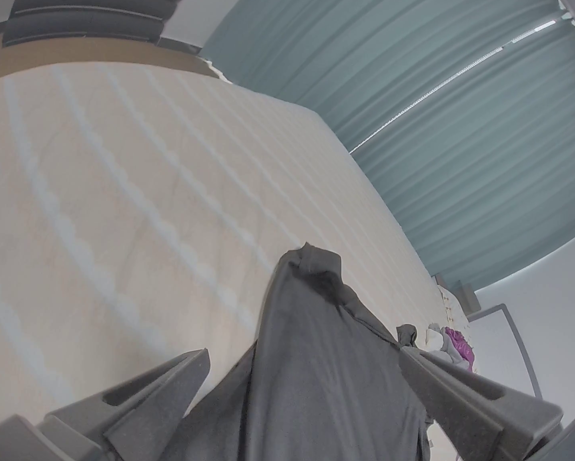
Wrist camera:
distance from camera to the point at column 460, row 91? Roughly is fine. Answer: 97 centimeters
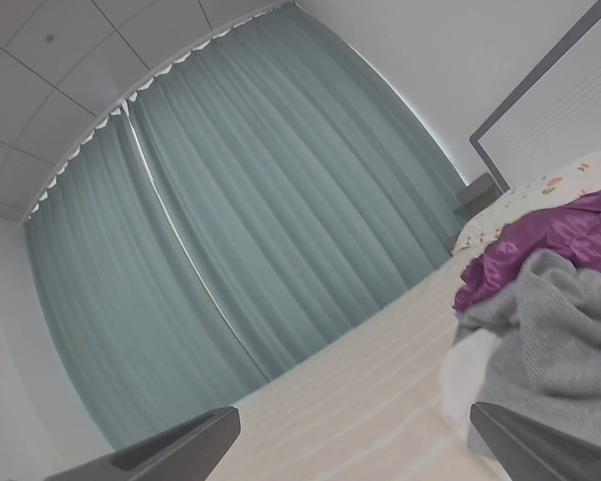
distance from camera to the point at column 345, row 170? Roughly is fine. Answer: 148 centimeters
